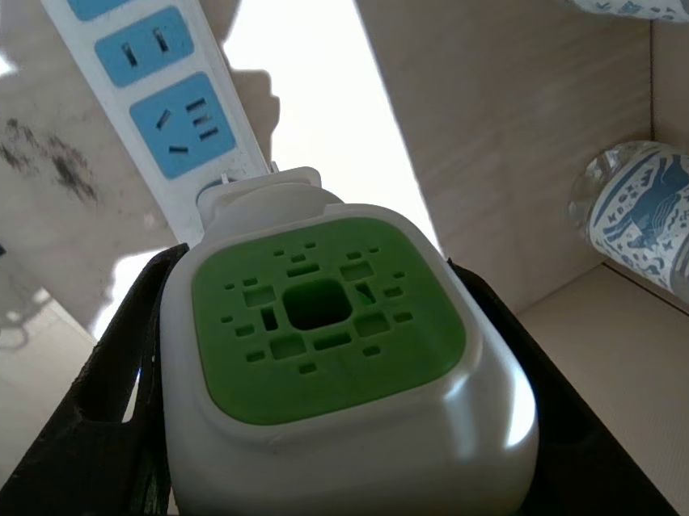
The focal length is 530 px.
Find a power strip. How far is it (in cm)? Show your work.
Position in the image: (153, 67)
Opposite edges: (113, 125), (224, 62)
Size in pixels = sqrt((224 - 113)^2 + (125 - 62)^2) = 128 px
True size ≈ 5.3 cm
Distance from the camera = focal length * true size / size in pixels = 530 * 5.3 / 128 = 21.9 cm
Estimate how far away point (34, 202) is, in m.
0.247
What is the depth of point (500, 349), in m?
0.075
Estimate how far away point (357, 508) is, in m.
0.066
